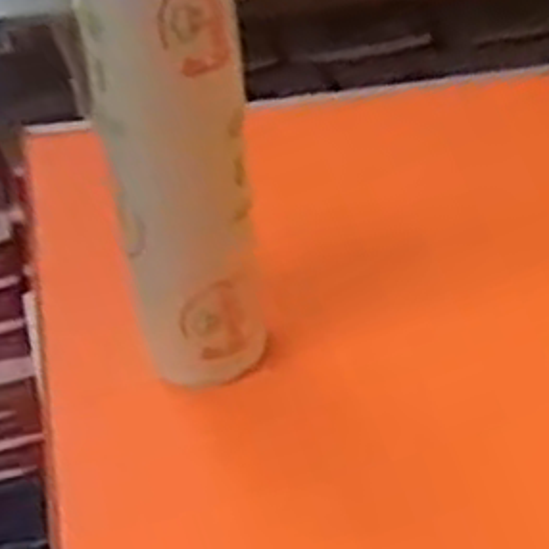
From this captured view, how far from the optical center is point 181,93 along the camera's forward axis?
0.773 m

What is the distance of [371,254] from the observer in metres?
1.179

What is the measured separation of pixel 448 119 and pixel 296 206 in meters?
0.159

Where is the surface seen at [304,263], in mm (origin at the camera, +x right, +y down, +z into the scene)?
(28, -9, 1162)

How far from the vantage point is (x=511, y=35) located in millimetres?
1381

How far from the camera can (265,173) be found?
1.148 meters

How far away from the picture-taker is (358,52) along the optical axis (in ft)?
4.443

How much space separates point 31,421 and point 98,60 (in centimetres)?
84.6

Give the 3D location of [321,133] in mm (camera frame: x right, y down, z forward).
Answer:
(44, -126, 1163)

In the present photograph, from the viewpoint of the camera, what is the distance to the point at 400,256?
117.7 centimetres

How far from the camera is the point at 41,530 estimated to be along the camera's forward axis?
1651mm

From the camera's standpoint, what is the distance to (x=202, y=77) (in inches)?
29.80

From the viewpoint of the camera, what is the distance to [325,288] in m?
1.176

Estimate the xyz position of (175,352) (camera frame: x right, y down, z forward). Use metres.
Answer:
(-0.069, 0.055, 0.902)

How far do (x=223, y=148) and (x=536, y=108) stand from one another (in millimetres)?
446

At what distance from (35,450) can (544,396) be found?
75.5cm
